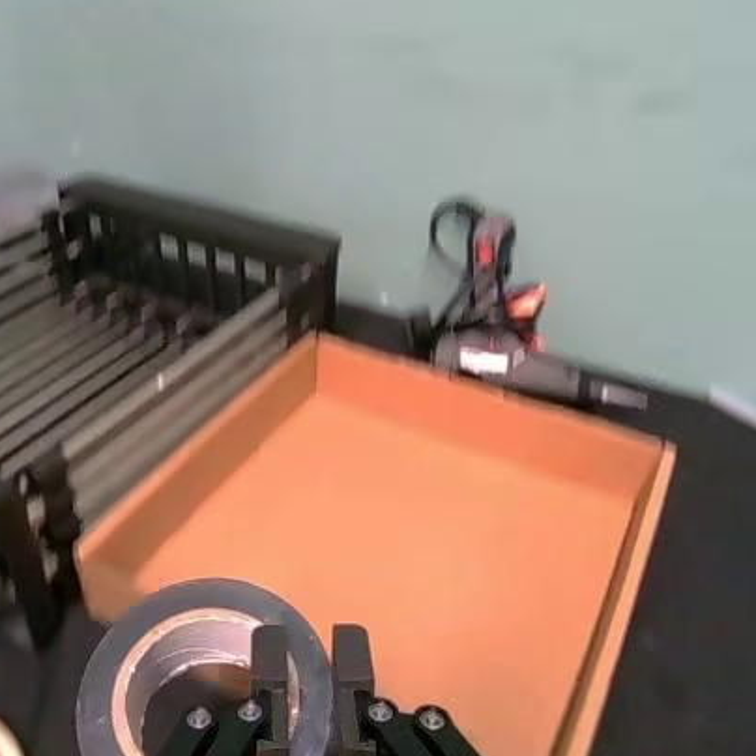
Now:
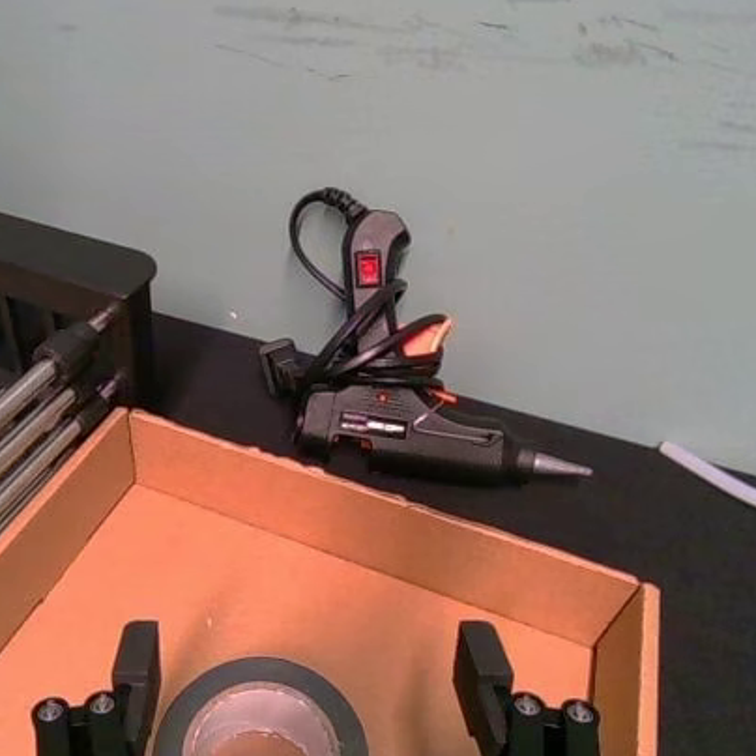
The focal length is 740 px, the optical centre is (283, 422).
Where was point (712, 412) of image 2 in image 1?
[748, 365]
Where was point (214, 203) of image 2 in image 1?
[377, 210]
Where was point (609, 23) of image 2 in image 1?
[656, 82]
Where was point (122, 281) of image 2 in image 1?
[321, 249]
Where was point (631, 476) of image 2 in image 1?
[683, 413]
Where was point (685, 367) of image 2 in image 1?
[725, 329]
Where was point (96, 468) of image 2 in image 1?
[294, 371]
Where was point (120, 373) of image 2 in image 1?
[315, 309]
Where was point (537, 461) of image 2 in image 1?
[605, 389]
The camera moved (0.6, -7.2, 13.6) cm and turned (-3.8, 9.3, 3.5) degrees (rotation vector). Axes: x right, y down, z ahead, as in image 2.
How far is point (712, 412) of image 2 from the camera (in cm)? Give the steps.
Match in image 1: (748, 365)
Lens distortion: small
Without the rotation = (748, 365) rotated by (3.8, -9.3, -3.5) degrees = (592, 299)
Shift in x = 592 - 712 = -120 px
Pixels from centre = 592 - 283 = 309 px
Depth = (focal length * move right - pixels from centre * move ahead) / shift = (740 * 0.6 - 309 * 13.6) / (-120) = (444 - 4202.4) / (-120) = -3758.4 / (-120) = 31.3 cm
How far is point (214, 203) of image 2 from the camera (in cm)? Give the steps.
Match in image 1: (377, 210)
Lens distortion: small
Without the rotation = (377, 210) rotated by (3.8, -9.3, -3.5) degrees = (242, 155)
Shift in y = 155 - 203 = -48 px
Pixels from centre = 155 - 422 = -267 px
Depth = (focal length * move down - pixels from centre * move ahead) / shift = (740 * (-7.2) - (-267) * 13.6) / (-48) = (-5328 - (-3631.2)) / (-48) = -1696.8 / (-48) = 35.4 cm
